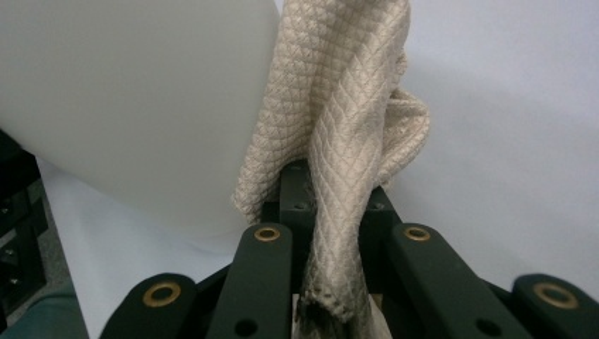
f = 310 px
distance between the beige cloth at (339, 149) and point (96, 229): 15.3 centimeters.
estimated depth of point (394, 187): 13.0 centimeters.
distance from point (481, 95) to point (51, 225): 148.8 centimeters.
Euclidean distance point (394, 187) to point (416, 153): 3.8 centimeters.
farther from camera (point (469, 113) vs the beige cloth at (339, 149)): Point (469, 113).
